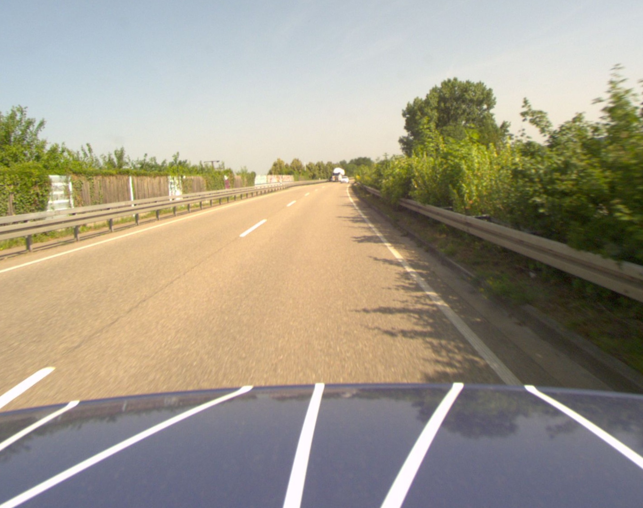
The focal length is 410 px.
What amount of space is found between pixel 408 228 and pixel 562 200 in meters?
6.69

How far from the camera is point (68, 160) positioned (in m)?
16.6

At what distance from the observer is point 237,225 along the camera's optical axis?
580 inches

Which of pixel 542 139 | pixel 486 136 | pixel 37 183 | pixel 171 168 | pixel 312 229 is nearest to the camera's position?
pixel 542 139

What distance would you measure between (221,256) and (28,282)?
136 inches

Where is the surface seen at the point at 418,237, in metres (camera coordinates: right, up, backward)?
(2.23, 0.40, -9.53)

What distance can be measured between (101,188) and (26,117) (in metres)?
4.17

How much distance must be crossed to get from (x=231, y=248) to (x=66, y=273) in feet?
11.0

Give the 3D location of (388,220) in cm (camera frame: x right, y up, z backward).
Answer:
(215, 111, -1309)

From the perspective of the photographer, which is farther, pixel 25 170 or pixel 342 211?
pixel 342 211

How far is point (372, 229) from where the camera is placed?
41.1 feet

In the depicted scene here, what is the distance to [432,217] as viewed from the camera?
31.6 ft

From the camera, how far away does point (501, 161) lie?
291 inches

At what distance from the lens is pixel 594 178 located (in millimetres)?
4487

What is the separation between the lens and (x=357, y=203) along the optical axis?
77.4ft

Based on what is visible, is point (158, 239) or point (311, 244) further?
point (158, 239)

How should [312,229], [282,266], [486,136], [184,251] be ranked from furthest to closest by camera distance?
[486,136] → [312,229] → [184,251] → [282,266]

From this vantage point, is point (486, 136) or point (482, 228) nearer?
point (482, 228)

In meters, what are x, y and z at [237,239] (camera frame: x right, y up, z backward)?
(-2.31, 0.43, -11.38)

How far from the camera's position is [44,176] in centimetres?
1420

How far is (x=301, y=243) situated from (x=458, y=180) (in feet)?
13.7

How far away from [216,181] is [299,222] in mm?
22463

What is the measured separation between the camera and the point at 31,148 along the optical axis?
15.3 metres
